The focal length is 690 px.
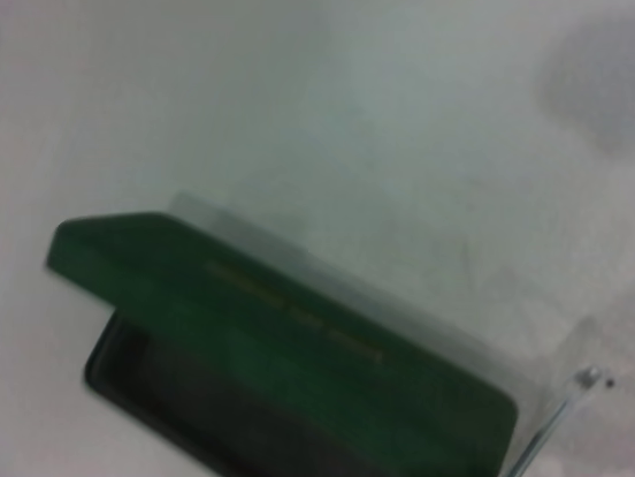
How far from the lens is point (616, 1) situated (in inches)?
10.66

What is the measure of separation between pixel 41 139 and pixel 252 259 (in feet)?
0.47

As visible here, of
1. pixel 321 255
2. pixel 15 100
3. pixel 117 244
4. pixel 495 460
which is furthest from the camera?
pixel 15 100

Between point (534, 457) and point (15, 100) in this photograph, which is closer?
point (534, 457)

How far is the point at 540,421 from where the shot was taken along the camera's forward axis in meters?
0.26

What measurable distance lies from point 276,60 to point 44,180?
13.3 cm

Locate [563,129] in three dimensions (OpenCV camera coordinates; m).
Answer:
(0.095, -0.042, 0.271)

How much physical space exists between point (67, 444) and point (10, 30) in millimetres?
213

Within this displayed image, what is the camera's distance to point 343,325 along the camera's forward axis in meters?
0.25

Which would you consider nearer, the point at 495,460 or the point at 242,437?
the point at 495,460

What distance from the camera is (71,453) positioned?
12.38 inches

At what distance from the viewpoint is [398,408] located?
207 millimetres

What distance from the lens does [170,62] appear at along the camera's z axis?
1.070 feet

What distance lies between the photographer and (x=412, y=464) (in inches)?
7.76

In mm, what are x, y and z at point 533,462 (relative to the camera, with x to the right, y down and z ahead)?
(80, 83, 262)

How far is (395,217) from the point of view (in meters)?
0.28

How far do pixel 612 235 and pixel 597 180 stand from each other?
0.02m

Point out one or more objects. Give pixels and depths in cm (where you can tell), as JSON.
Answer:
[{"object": "case", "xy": [285, 361], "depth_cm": 21.1}, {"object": "glasses", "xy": [566, 400]}]
